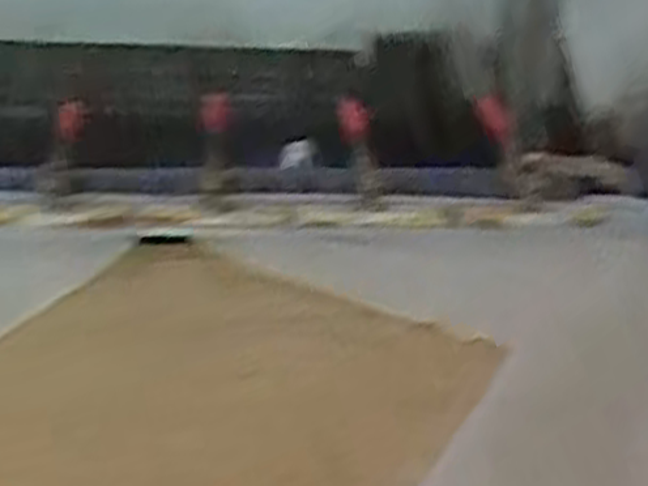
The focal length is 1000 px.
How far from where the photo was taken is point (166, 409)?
814mm

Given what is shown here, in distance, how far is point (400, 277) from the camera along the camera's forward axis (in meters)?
0.94

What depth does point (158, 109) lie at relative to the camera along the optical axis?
2.13 metres

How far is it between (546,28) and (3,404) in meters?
1.61

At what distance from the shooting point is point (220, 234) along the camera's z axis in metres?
1.01

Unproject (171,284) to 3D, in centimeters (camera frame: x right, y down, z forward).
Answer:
(-14.5, 3.9, 96.2)

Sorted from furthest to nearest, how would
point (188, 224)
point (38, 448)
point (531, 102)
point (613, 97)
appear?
point (613, 97) → point (531, 102) → point (188, 224) → point (38, 448)

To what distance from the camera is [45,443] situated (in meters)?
0.78

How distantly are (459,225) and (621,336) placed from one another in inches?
8.85

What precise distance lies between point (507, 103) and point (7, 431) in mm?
1438

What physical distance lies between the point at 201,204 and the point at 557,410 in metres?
0.42

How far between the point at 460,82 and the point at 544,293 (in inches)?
55.41

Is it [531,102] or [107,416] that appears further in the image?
[531,102]

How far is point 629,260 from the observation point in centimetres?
94.6

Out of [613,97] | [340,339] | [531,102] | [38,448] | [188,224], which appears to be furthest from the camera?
[613,97]

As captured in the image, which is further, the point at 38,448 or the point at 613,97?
the point at 613,97

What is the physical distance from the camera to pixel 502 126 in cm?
202.5

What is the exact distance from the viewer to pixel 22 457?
2.480ft

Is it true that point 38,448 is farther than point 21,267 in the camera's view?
No

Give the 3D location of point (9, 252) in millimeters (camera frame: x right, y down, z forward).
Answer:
(-319, 10, 1030)

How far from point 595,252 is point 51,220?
1.789ft

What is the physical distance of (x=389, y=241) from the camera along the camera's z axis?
1.00 meters

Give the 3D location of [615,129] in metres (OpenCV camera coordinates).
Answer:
(0.691, -0.267, 2.340)
